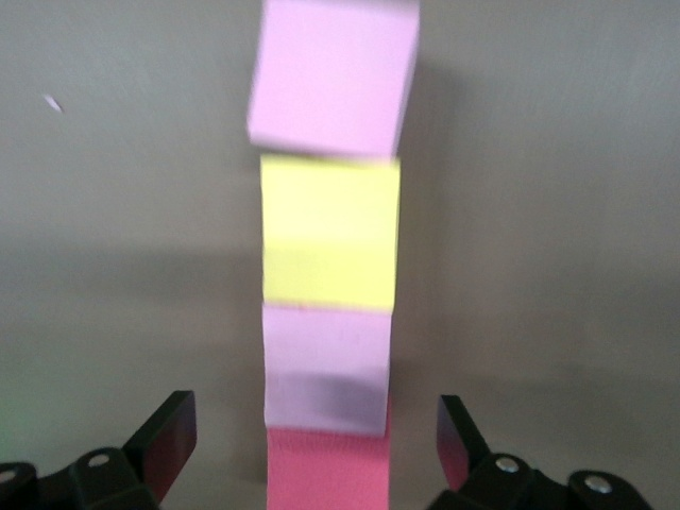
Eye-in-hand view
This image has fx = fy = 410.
in gripper frame, up/down to the pink block located at (336, 58)? Round it. Reply in plain English.
Moving 14 centimetres up aligns it.
Homework: given the wrist camera view, must the robot's hand move up or down to point directly at the yellow block located at (329, 211)? Reply in plain English.
Nudge it up.
